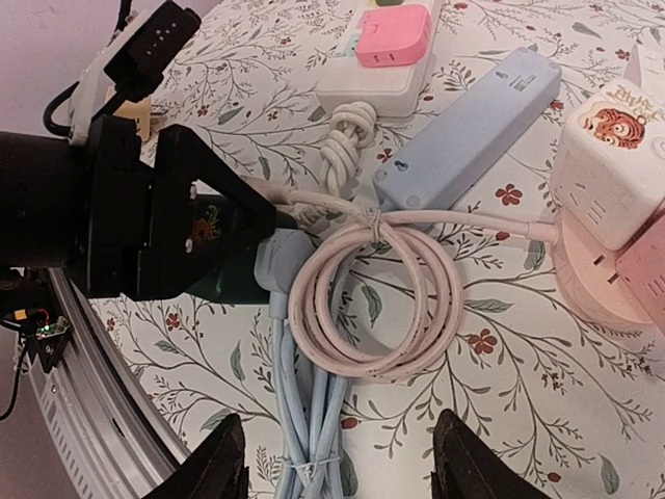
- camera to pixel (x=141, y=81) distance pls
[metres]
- Pixel (x=141, y=81) has a depth from the camera of 0.136 metres.
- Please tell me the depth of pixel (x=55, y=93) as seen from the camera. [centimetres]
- Along the camera's viewing axis, pixel (x=55, y=93) is 40.9 centimetres out.
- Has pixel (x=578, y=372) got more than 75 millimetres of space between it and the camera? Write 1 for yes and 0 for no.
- 1
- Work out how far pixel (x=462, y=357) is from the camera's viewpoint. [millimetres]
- From where the picture was taken, pixel (x=462, y=357) is about 187 millimetres away.
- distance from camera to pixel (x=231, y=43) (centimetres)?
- The distance between the lens and pixel (x=231, y=43) is 41.5 centimetres.
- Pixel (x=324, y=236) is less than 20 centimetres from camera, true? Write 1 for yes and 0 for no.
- 0
